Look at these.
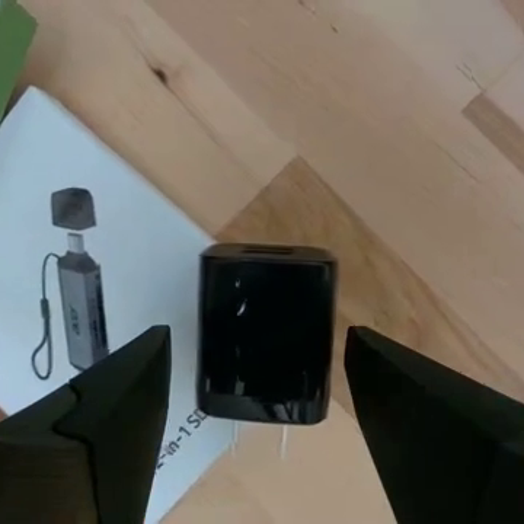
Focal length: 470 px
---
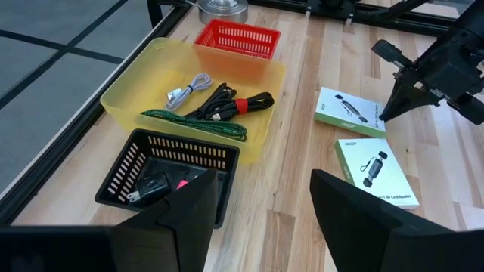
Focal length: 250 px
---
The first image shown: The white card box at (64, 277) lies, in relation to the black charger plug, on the left side of it in the image.
